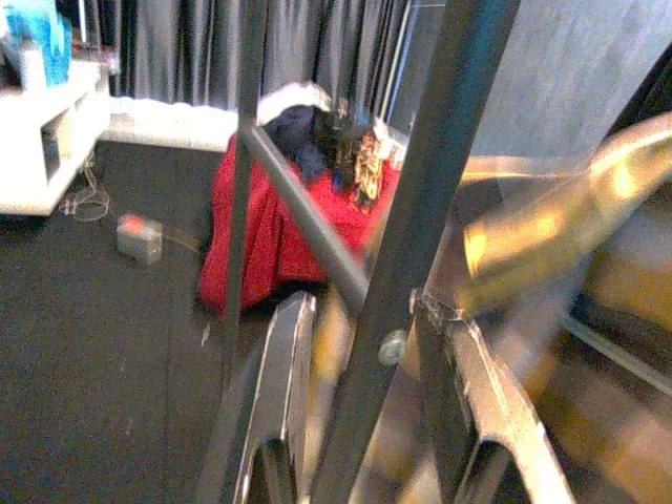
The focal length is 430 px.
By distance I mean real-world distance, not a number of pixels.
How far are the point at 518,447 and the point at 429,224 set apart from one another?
4.45 inches

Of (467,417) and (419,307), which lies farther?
(419,307)

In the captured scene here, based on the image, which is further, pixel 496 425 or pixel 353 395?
pixel 353 395

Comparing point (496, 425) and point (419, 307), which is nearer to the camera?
point (496, 425)

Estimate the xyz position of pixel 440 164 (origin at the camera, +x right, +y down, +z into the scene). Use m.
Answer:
(0.036, -0.033, 0.159)

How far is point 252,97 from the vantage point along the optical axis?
1.661 feet

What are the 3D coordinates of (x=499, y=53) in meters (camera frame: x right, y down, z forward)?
(0.052, -0.067, 0.143)

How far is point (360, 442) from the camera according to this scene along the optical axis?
233 millimetres

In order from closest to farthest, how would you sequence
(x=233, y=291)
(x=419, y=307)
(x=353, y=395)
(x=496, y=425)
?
(x=496, y=425), (x=419, y=307), (x=353, y=395), (x=233, y=291)

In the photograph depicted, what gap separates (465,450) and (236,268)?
0.60 m

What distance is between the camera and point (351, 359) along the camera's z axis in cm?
21.8

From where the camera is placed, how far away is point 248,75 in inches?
19.72

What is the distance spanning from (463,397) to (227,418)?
0.04 metres

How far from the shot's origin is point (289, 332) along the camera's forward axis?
90 mm

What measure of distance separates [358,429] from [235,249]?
0.44m

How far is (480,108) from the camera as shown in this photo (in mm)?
152

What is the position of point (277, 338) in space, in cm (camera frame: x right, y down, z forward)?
(-1.3, 1.7, 8.8)

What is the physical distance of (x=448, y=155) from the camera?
0.516 feet

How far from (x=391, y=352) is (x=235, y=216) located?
0.44 m

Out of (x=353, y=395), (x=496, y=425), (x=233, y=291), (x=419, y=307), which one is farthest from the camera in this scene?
(x=233, y=291)

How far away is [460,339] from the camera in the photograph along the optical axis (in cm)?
8.4

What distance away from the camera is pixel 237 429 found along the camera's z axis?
7.0 centimetres
